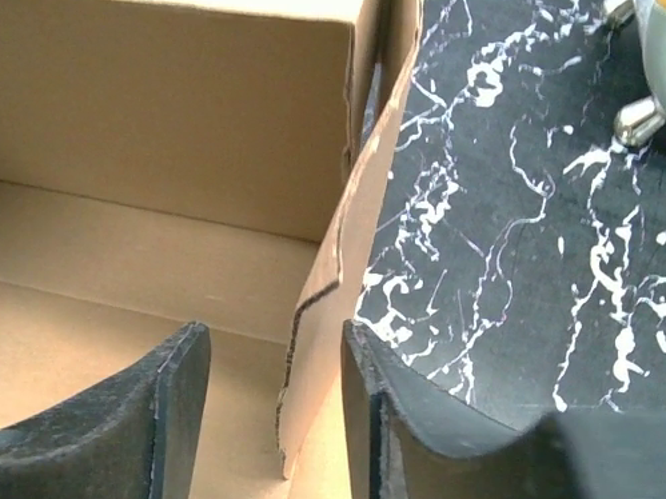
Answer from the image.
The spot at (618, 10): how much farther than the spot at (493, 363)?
I'd say 0.157 m.

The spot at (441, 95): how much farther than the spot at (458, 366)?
I'd say 0.112 m.

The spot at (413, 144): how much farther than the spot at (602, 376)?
I'd say 0.081 m.

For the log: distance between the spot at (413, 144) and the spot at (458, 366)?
They're about 0.146 m apart.

